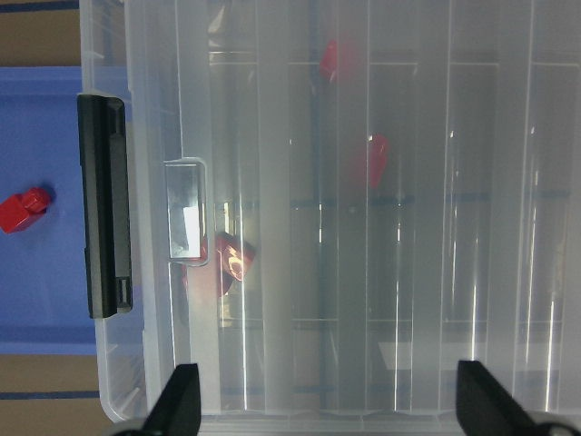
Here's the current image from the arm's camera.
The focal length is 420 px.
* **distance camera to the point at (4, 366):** 533 mm
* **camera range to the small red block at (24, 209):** 480 mm
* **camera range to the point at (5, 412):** 541 mm
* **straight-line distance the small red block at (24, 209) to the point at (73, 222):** 52 mm
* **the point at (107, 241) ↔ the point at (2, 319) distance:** 302 mm
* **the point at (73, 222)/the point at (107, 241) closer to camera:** the point at (107, 241)
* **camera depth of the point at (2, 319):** 525 mm
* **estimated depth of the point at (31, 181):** 505 mm
